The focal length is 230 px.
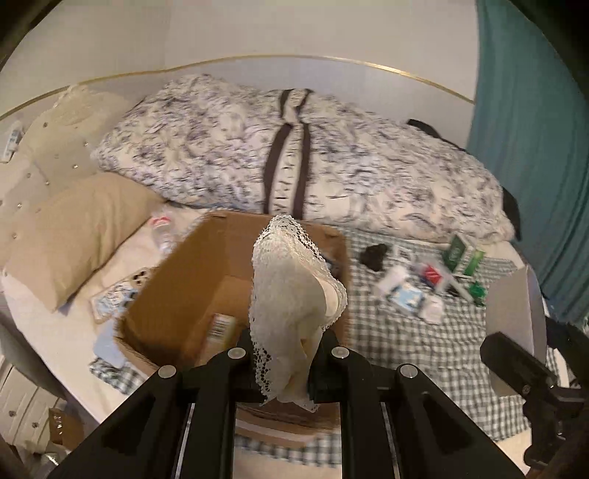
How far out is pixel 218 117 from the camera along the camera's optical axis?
61.1 centimetres

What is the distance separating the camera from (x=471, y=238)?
1.496 feet

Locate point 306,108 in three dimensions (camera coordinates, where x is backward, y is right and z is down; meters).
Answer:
(-0.746, 0.077, -0.556)

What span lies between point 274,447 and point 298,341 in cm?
25.1

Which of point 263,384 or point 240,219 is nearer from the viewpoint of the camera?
point 263,384

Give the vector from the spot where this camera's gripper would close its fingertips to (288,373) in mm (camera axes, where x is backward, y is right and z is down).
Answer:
(50, 1, 13)

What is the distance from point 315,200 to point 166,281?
421 mm

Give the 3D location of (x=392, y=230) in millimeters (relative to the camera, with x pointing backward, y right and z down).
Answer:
(-570, 290, -59)

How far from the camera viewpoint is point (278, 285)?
0.08 m

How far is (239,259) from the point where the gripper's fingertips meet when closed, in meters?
0.30

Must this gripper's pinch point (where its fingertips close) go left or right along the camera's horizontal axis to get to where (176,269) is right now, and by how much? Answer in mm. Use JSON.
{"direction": "left", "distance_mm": 148}

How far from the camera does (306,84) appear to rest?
41.36 inches

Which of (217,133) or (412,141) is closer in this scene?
(217,133)

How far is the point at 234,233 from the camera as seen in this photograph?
383mm

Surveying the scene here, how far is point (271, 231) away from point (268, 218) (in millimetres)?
270

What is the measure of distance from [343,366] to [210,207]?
64.4 cm

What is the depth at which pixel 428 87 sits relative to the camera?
84.8 cm

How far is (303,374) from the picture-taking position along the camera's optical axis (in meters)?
0.08

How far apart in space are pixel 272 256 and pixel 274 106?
0.87 metres

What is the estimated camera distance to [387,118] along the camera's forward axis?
0.76 meters

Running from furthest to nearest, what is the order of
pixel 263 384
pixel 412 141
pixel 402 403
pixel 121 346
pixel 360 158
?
1. pixel 412 141
2. pixel 360 158
3. pixel 121 346
4. pixel 263 384
5. pixel 402 403

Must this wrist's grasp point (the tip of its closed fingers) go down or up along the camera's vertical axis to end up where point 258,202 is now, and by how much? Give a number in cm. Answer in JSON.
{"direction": "up", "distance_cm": 16.9}

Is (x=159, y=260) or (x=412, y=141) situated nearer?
(x=159, y=260)

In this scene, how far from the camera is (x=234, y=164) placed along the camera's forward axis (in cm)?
58.3

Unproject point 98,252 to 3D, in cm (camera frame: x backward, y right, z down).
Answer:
(-40.9, -45.4, 0.1)

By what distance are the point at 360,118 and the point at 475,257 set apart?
64.2 centimetres

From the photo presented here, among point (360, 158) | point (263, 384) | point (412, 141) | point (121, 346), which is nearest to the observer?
point (263, 384)
